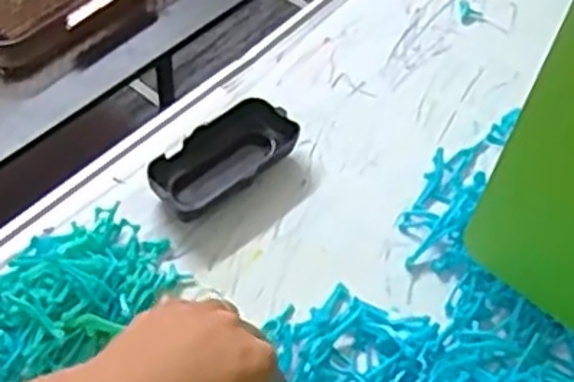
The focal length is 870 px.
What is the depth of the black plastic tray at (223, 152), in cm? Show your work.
Endpoints: (161, 200), (284, 110)
Real size ≈ 10.6 cm
Size in pixels = √((284 − 161)² + (200 − 110)²) = 152 px
Depth = focal length × real size / size in pixels = 870 × 10.6 / 152 = 60.7 cm
